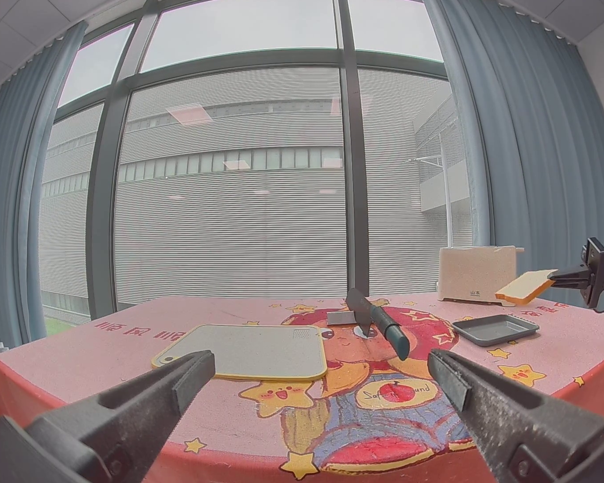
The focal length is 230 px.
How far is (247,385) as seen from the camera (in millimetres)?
252

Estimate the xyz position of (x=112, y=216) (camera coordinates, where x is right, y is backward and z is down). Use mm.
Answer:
(-1161, -1172, -151)

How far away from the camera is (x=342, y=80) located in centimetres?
107.3

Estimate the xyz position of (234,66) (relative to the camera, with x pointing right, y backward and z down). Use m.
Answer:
(-0.419, -1.156, -1.056)

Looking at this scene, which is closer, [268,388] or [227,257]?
[268,388]

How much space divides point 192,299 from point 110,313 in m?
0.897

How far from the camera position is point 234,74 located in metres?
1.176

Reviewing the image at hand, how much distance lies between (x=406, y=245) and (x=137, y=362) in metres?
1.117

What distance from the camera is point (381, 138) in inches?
43.60

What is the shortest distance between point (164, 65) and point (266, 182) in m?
1.192

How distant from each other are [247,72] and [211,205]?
837 millimetres

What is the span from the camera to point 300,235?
1.115 metres

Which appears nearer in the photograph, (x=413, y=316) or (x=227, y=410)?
(x=227, y=410)

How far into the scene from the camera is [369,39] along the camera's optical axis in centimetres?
111.5

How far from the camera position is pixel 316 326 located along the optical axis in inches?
18.66

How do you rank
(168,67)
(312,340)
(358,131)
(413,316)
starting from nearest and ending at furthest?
(312,340) < (413,316) < (358,131) < (168,67)

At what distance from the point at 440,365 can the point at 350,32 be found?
1604 mm

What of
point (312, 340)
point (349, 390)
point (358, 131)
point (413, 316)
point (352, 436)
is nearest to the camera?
point (352, 436)

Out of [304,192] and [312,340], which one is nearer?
[312,340]

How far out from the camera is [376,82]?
1.126 metres

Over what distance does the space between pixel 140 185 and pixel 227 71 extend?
2.829 ft

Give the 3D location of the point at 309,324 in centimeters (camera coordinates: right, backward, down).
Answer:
(1.5, -48.6, 18.2)

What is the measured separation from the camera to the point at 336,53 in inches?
43.26
